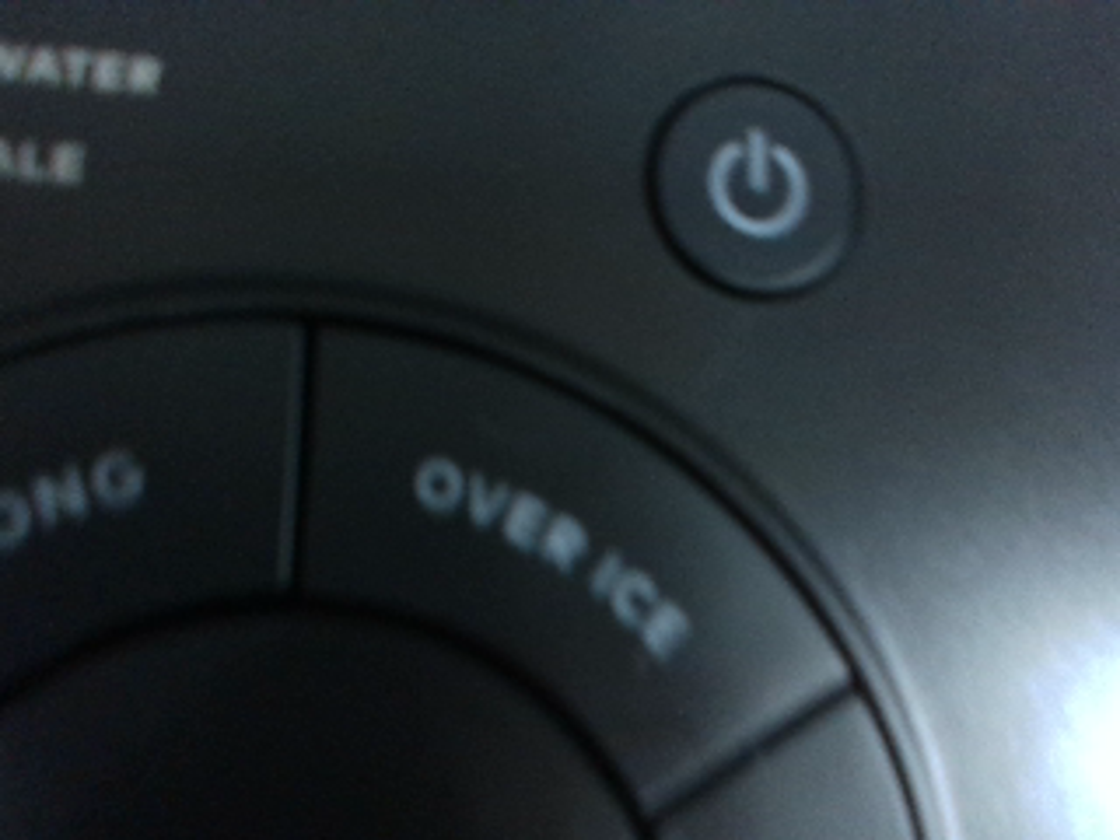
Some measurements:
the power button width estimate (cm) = 1.2
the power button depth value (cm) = 5.9
